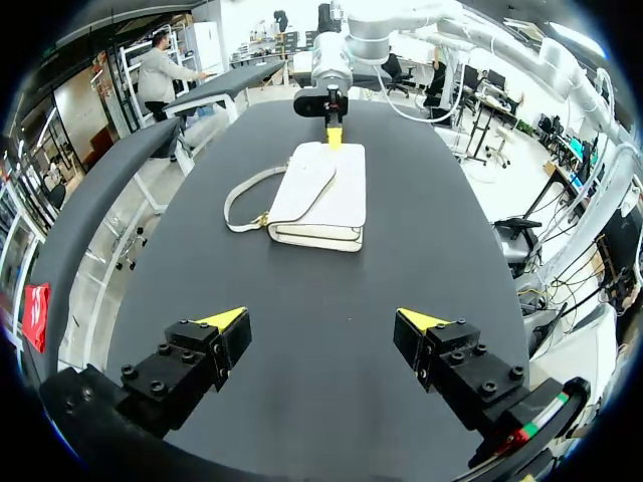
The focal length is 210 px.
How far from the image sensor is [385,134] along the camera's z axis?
0.536 metres

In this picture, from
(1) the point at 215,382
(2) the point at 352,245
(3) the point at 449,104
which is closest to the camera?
(1) the point at 215,382

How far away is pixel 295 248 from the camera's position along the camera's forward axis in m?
0.317

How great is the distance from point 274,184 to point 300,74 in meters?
1.314

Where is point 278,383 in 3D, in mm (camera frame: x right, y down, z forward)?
(-50, 169, 205)

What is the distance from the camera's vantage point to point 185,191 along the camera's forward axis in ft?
1.362

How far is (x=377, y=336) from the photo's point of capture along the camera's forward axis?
23.7cm

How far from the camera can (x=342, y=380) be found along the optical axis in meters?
0.207

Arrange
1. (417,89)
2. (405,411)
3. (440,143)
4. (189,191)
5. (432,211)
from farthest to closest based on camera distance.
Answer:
(417,89), (440,143), (189,191), (432,211), (405,411)

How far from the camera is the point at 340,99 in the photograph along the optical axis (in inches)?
13.98

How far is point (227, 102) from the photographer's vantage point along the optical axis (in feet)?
3.782

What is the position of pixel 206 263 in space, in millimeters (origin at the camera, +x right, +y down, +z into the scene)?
(-183, 39, 302)

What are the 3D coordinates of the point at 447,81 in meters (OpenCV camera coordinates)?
(1.243, -1.548, 1.378)

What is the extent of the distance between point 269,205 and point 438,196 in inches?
13.11

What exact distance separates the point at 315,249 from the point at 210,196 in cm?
26.1

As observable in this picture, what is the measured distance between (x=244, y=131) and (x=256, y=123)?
6.1 centimetres

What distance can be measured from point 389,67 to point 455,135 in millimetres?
2418

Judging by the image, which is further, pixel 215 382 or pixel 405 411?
pixel 405 411

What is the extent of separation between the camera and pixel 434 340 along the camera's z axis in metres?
0.067

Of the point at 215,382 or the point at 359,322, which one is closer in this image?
the point at 215,382

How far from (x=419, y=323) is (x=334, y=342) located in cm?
17.5

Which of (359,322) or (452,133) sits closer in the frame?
(359,322)

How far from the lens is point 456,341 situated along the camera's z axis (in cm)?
6.2
